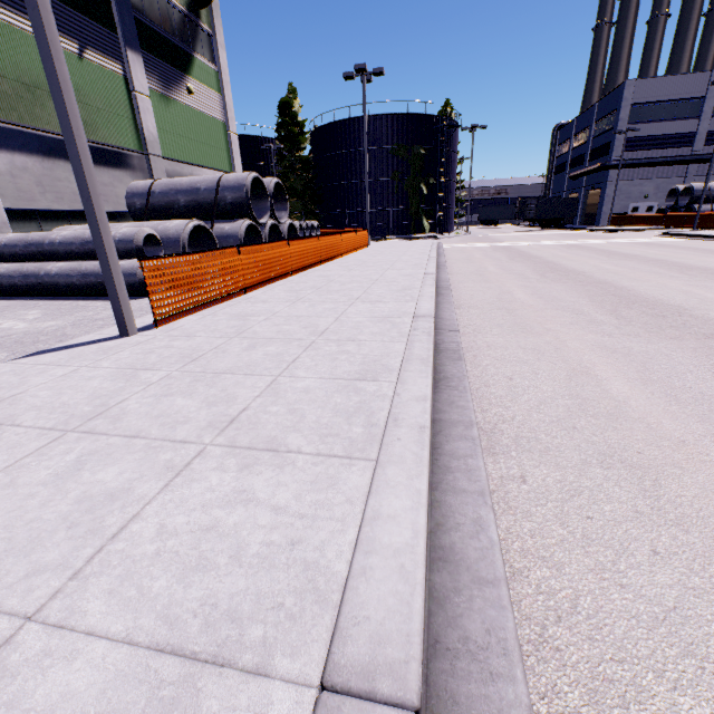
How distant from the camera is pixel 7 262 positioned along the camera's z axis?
10.5m

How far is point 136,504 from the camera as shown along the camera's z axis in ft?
6.77

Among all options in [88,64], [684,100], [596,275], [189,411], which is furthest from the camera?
[684,100]

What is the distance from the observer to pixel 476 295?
28.2 feet

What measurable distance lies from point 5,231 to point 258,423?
46.5ft

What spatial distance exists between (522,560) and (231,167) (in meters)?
27.6

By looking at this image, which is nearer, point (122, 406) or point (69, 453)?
point (69, 453)

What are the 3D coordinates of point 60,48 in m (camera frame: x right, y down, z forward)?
(-3.58, -3.73, 4.31)

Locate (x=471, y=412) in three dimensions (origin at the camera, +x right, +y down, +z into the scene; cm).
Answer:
(105, 51, 328)

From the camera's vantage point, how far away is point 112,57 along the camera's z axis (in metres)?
15.1

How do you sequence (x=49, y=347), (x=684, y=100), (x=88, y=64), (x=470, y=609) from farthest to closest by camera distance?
1. (x=684, y=100)
2. (x=88, y=64)
3. (x=49, y=347)
4. (x=470, y=609)

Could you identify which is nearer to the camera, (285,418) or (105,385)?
(285,418)

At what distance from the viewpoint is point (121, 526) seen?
6.30ft

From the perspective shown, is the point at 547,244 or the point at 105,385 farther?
the point at 547,244

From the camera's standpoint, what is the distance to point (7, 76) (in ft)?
37.6

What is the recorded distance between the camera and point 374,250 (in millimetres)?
20250

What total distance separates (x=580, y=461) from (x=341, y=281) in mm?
7906

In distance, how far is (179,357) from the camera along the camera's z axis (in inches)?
175

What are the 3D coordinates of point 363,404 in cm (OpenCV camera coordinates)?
(5, 41, 309)

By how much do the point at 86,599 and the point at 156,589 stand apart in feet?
0.95

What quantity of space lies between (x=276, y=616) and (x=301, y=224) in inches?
833

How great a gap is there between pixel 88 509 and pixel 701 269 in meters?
15.3

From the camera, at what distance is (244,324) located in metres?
5.86
